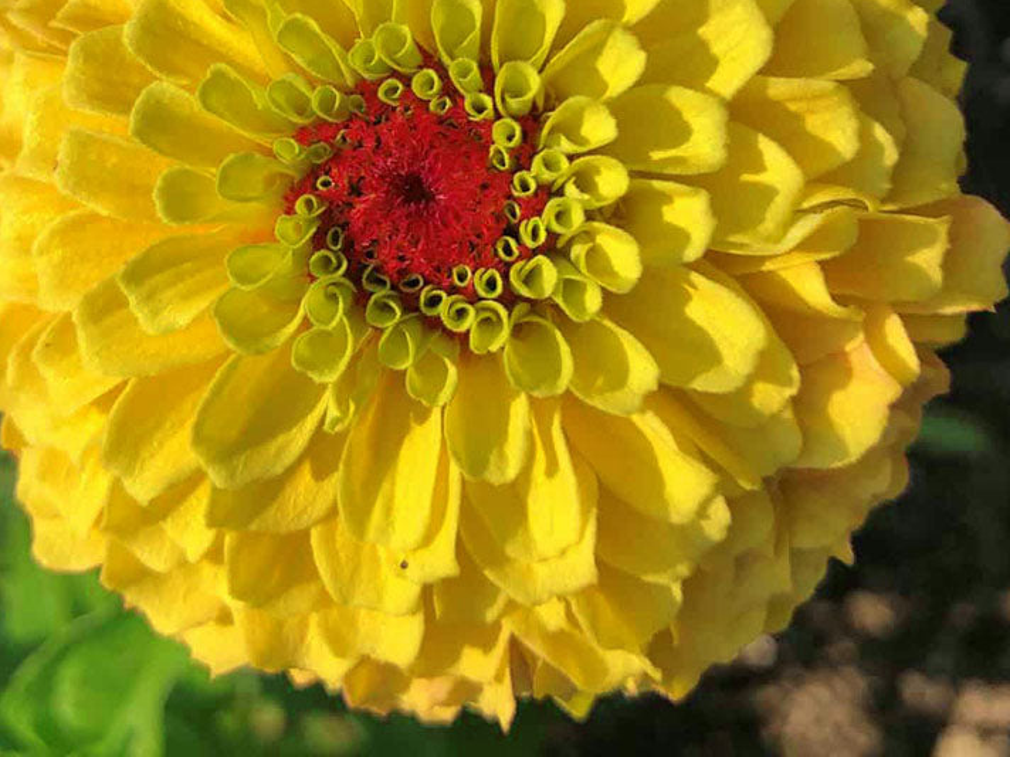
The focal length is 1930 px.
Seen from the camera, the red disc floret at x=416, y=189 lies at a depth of 162 millimetres.
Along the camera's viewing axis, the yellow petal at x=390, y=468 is 158 millimetres out.
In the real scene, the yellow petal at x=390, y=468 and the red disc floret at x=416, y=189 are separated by 23 millimetres, point to point.
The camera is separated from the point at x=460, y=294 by 162 millimetres.
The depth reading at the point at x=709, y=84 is 154 millimetres.
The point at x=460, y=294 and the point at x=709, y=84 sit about 28 millimetres from each other.
